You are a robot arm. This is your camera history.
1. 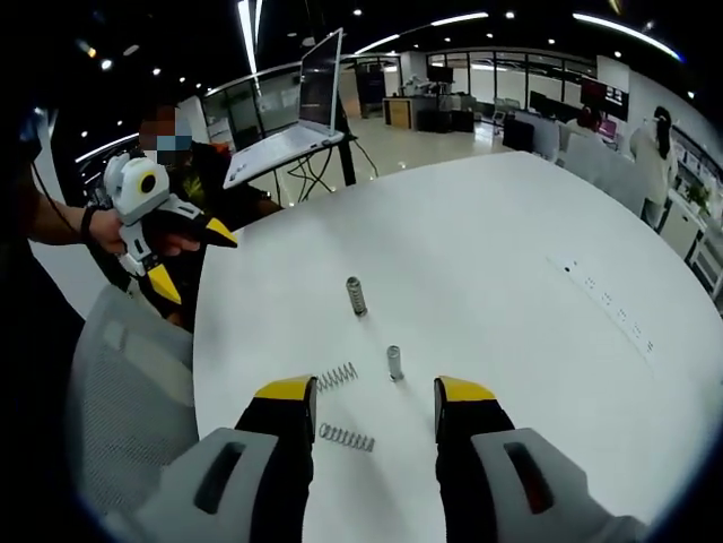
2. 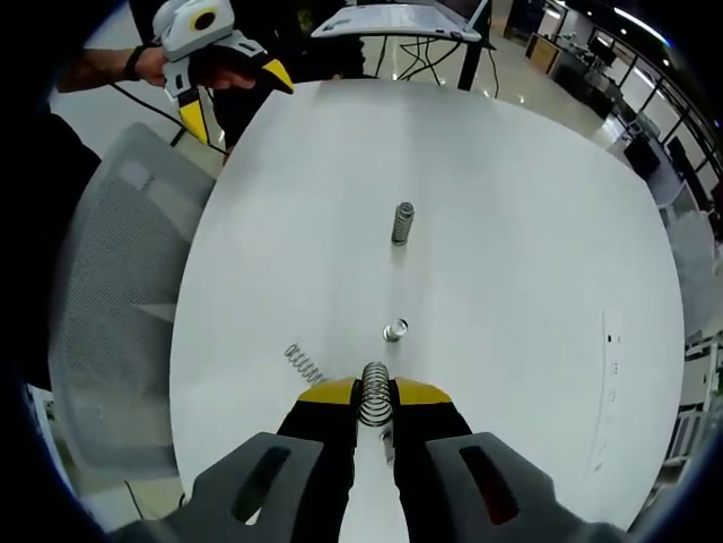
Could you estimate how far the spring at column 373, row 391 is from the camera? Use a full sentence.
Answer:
The spring at column 373, row 391 sits 11.0 centimetres from the camera.
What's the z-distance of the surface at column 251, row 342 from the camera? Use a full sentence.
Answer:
The surface at column 251, row 342 is at a depth of 21.1 centimetres.
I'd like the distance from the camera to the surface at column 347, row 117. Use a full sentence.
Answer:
The surface at column 347, row 117 has a depth from the camera of 31.4 centimetres.
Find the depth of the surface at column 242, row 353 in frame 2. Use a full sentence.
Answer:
The z-distance from the camera to the surface at column 242, row 353 in frame 2 is 20.7 centimetres.
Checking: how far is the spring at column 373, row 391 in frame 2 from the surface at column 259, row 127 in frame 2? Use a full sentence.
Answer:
A string stretched from the spring at column 373, row 391 in frame 2 to the surface at column 259, row 127 in frame 2 would measure 41.6 centimetres.
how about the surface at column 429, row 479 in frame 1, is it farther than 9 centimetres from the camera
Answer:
Yes.
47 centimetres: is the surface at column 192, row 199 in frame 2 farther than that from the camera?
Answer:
No.
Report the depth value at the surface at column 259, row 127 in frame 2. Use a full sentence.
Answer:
Relative to the camera, the surface at column 259, row 127 in frame 2 sits at a depth of 31.5 centimetres.
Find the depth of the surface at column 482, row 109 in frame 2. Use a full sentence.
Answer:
The surface at column 482, row 109 in frame 2 appears at a camera distance of 34.0 centimetres.
